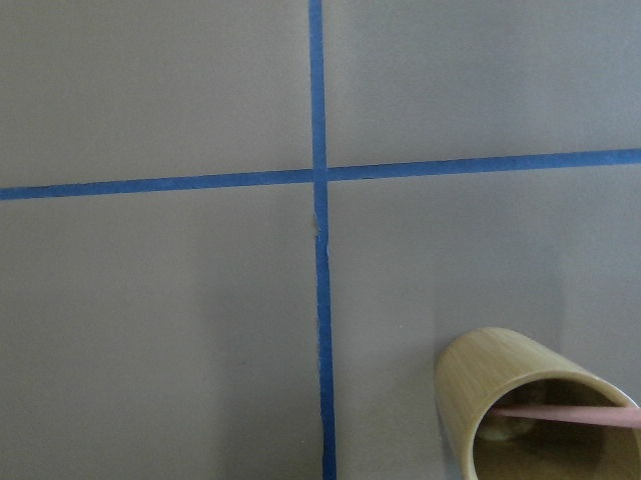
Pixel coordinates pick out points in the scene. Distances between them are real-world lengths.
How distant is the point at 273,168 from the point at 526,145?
182mm

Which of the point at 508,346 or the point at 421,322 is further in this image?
the point at 421,322

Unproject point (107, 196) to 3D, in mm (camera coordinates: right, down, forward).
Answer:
(-169, -33, 366)

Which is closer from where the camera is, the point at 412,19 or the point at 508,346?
the point at 508,346

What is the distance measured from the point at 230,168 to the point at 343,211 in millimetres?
92

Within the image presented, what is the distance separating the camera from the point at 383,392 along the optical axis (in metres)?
0.335

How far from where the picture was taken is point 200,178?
0.357 metres

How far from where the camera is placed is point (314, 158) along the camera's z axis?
1.135ft

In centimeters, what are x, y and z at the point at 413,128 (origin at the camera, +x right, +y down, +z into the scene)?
(6.6, -8.0, 33.7)

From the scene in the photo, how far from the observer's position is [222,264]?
13.89 inches

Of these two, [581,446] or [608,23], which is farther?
[608,23]

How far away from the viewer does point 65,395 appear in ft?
1.204

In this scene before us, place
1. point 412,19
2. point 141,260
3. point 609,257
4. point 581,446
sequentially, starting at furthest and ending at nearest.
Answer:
1. point 141,260
2. point 412,19
3. point 609,257
4. point 581,446

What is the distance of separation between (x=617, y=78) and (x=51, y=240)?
440mm

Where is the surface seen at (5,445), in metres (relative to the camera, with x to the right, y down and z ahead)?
(-0.256, 0.168, 0.373)

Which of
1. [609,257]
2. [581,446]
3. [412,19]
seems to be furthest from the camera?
[412,19]

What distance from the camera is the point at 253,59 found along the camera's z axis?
13.94 inches

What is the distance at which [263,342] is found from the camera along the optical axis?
34.7 centimetres

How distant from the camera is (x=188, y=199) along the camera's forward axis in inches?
14.09

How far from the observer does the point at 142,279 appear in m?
0.361

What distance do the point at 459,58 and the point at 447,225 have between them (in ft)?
0.398

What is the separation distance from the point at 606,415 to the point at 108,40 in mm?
414

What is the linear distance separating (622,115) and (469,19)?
12.6 cm
